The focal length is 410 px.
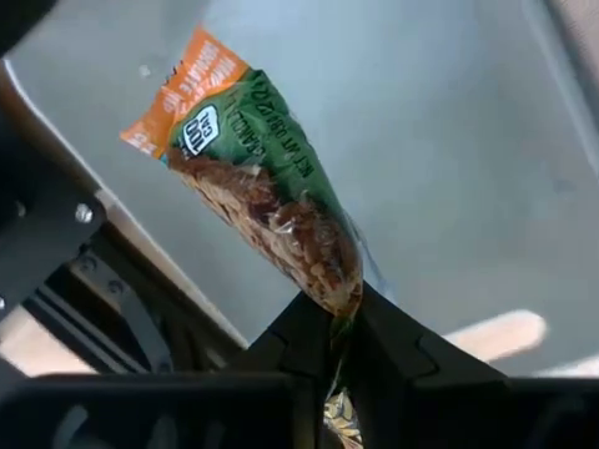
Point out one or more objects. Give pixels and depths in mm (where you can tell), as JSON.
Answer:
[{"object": "green-and-orange wrapped granola bar", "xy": [261, 187], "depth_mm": 87}, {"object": "clear plastic bin", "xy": [498, 187]}]

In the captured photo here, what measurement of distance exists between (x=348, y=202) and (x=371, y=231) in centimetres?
2.1

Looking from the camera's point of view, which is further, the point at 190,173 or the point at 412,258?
the point at 412,258

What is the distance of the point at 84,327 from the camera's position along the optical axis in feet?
0.844

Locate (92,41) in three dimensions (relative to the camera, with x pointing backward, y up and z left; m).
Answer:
(-0.202, 0.091, 0.103)

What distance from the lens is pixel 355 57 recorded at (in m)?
0.182

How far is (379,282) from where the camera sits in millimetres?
237

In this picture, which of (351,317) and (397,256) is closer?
(351,317)

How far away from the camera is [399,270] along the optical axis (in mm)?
231

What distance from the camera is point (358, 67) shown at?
18.4 cm

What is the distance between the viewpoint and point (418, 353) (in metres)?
0.065

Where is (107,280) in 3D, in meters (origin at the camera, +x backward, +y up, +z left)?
(-0.239, -0.033, 0.113)

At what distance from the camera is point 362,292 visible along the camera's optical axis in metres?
0.093

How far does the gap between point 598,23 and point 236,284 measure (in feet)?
0.727

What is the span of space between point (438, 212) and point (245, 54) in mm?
125

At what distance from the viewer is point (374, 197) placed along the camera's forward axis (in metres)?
0.212

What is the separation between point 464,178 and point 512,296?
0.285 feet

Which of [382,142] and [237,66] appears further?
[382,142]
